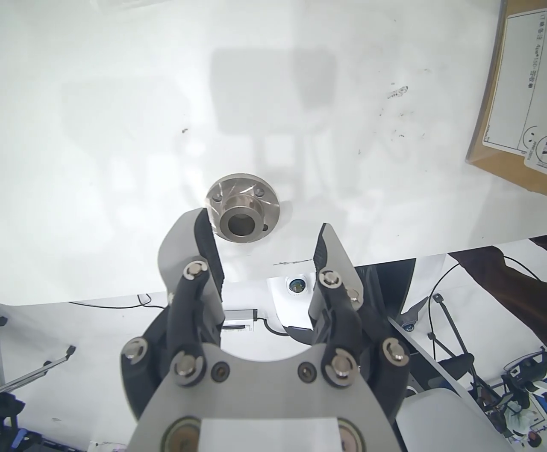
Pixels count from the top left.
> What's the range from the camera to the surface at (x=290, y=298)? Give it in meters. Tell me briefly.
The camera sees the surface at (x=290, y=298) at a depth of 0.655m.
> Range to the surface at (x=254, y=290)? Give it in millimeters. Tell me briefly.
In this image, the depth of the surface at (x=254, y=290) is roughly 1132mm.
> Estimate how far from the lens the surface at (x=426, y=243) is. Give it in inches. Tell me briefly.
Along the camera's viewing axis, the surface at (x=426, y=243) is 7.7in out.
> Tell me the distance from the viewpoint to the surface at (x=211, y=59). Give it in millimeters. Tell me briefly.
The surface at (x=211, y=59) is at a depth of 105mm.
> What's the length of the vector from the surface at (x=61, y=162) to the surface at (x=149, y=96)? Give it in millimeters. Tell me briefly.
The actual distance between the surface at (x=61, y=162) and the surface at (x=149, y=96) is close to 79mm.
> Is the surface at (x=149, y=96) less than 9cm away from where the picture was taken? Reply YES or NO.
NO
